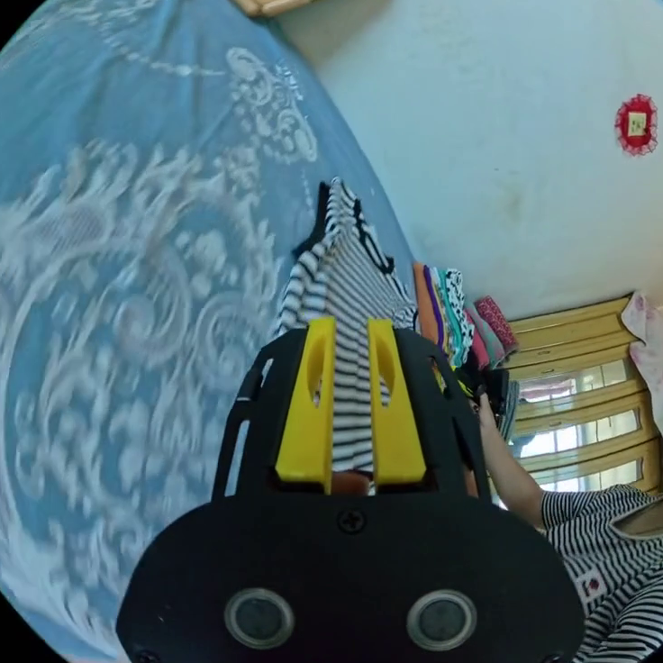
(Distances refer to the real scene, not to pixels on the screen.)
[request] how far apart pixel (262, 194) and pixel (142, 382)
Tell me briefly.
[reply] 39.0 cm
[request] From the camera's point of view, which is nearer: pixel (521, 280) or pixel (142, 382)? Tell me briefly.
[reply] Pixel (142, 382), by the look of it.
[request] farther from camera: pixel (134, 414) or pixel (315, 286)? Answer in a sentence.
[reply] It would be pixel (315, 286).
[request] I'm wondering how far pixel (134, 414) is from pixel (315, 286). Tell me briefly.
[reply] Estimated: 42.3 cm.
